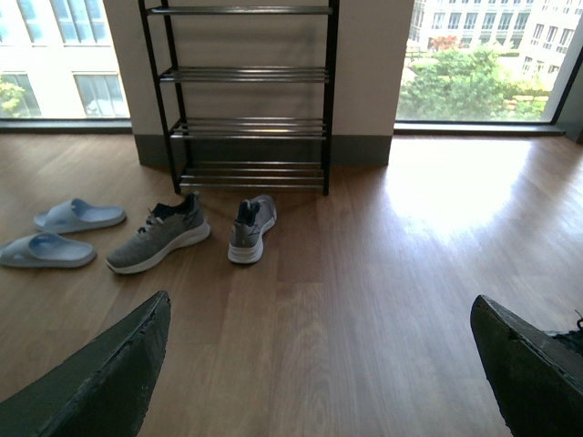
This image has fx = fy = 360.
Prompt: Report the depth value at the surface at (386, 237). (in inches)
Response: 39.5 inches

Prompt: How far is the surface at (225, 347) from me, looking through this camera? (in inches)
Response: 27.5 inches

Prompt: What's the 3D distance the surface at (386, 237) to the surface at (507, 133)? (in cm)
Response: 109.3 centimetres

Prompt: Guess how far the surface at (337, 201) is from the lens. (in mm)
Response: 1156 millimetres

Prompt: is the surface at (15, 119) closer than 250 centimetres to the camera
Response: yes

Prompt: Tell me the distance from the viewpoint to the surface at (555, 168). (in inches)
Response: 53.5 inches

